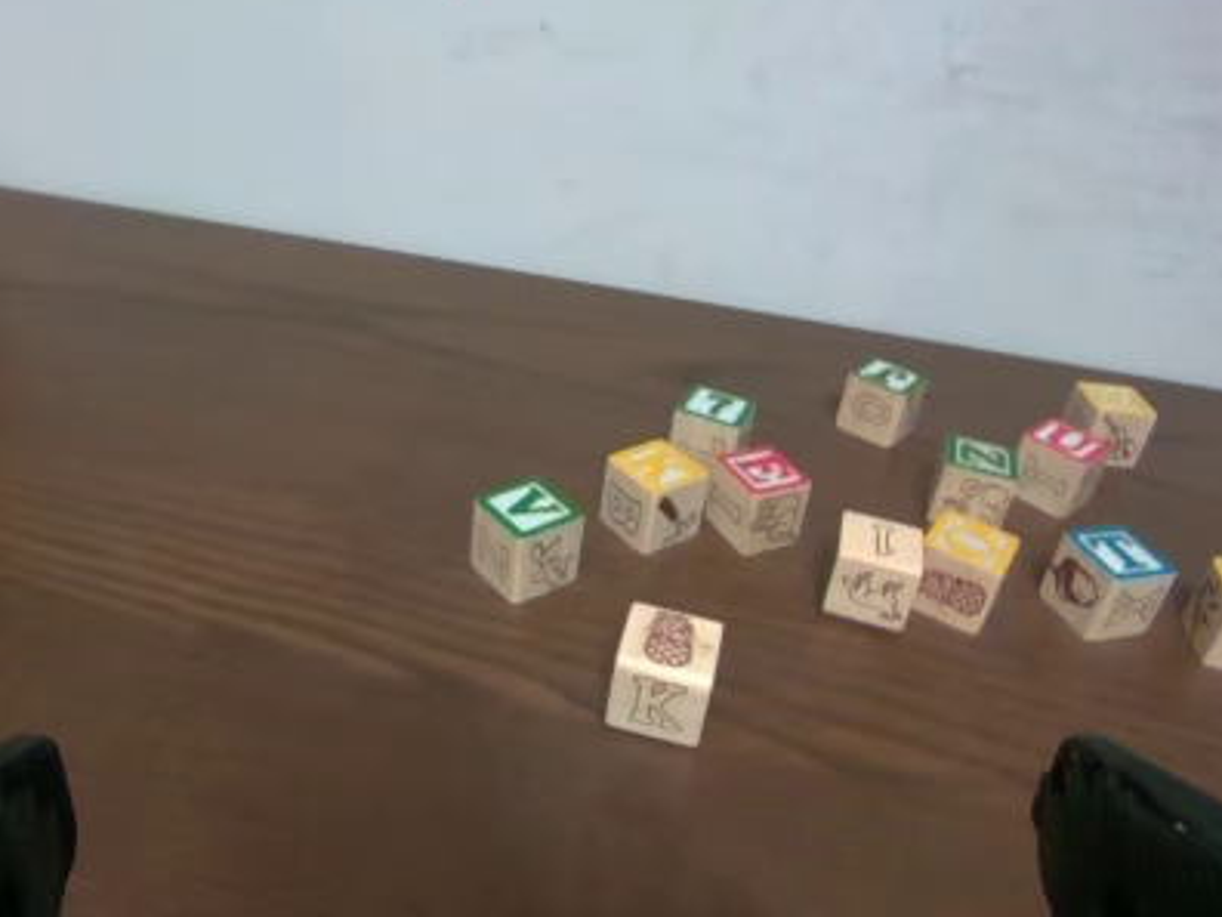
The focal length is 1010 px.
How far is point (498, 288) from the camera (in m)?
0.608
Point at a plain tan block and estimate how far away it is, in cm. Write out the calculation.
Position in the image: (881, 560)
Endpoints: (865, 620), (888, 521)
Apparent size = √((888 - 865)² + (620 - 521)²) = 102 px
Actual size ≈ 3.8 cm
Distance = focal length × actual size / apparent size = 1010 × 3.8 / 102 = 37.6 cm
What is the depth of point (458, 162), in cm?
60.7
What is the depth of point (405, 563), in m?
0.380
